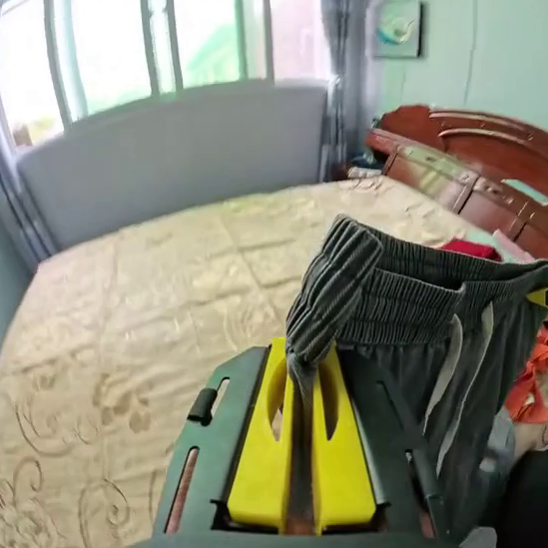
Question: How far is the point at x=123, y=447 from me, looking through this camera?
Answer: about 548 millimetres

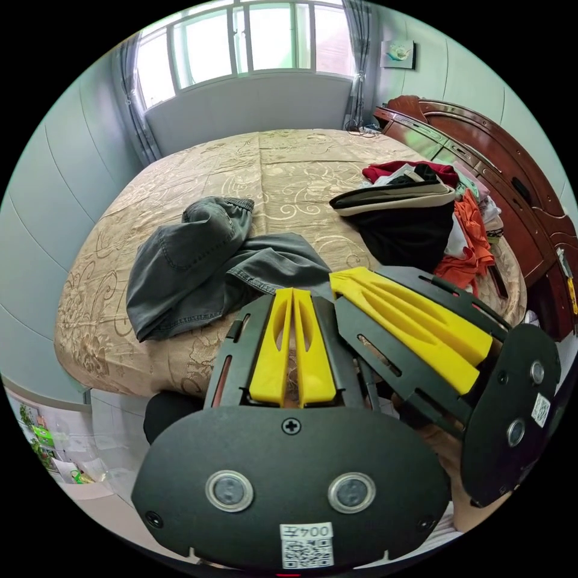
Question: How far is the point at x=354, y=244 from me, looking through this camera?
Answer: about 426 millimetres

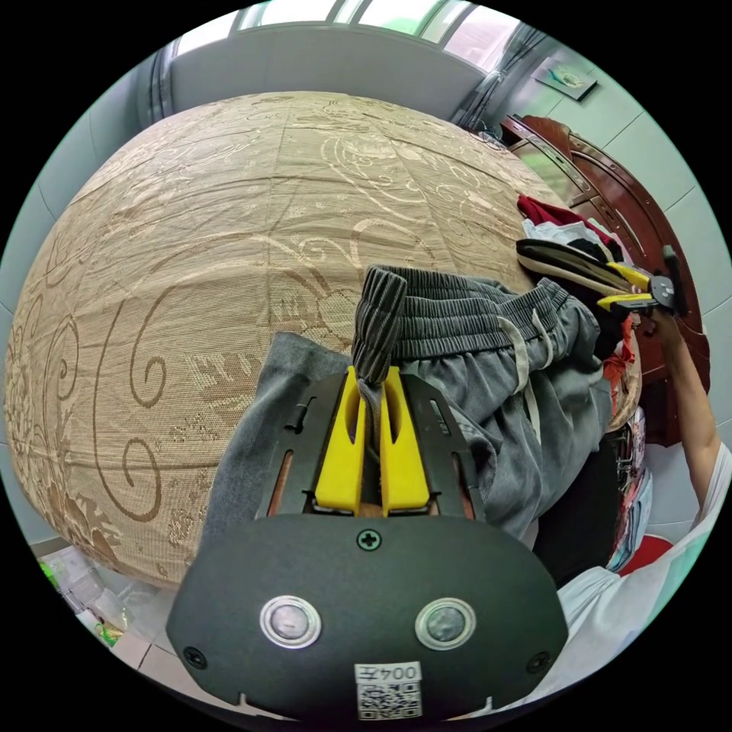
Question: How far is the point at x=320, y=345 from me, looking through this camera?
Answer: about 195 millimetres

